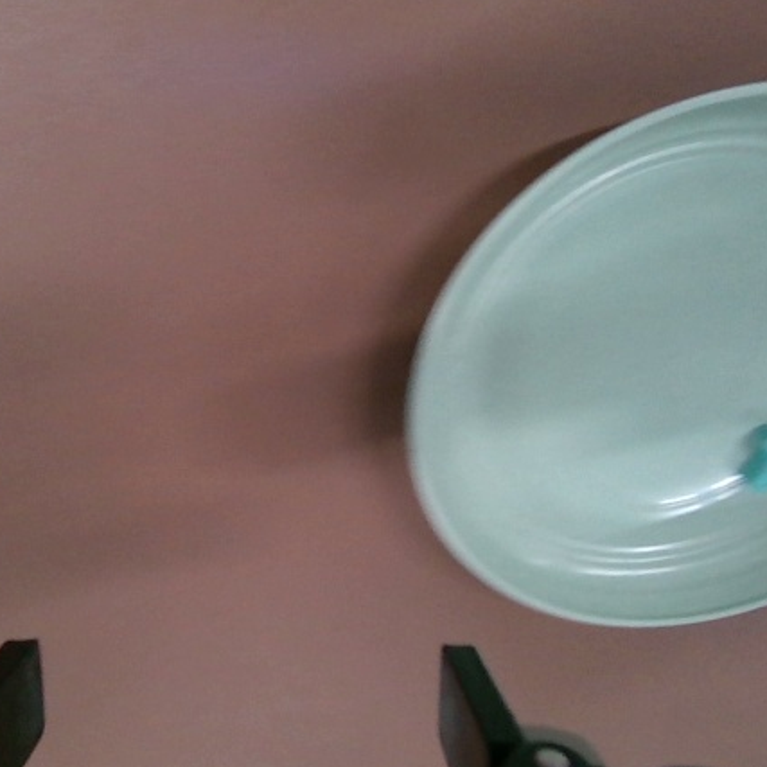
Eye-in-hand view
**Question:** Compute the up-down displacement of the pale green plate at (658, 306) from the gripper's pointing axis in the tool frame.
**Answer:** Nudge it 8.6 cm up.

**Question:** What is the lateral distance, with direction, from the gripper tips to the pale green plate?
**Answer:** Looks like 13.7 cm right.

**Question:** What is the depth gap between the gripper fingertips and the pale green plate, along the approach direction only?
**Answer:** It's 8.4 cm.

